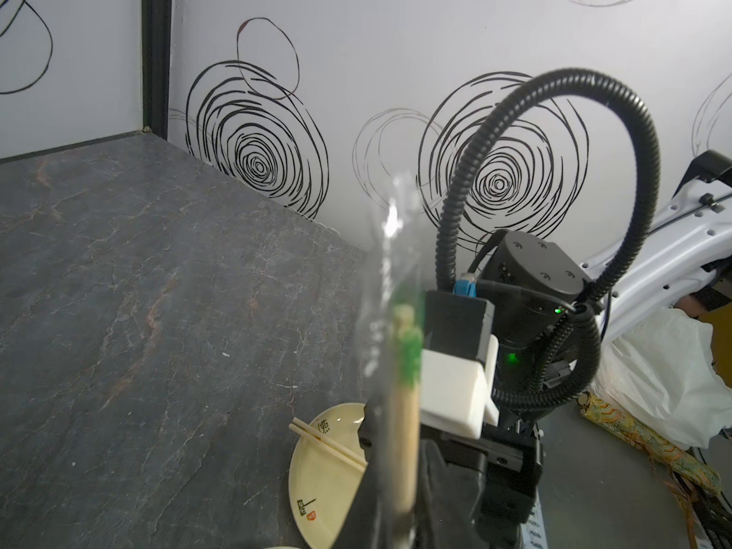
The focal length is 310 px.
How far from the camera would you say the yellow plate seen at (x=322, y=481) is?
Approximately 321 mm.

right shift needed to reach the yellow plate seen at (x=322, y=481)?
no

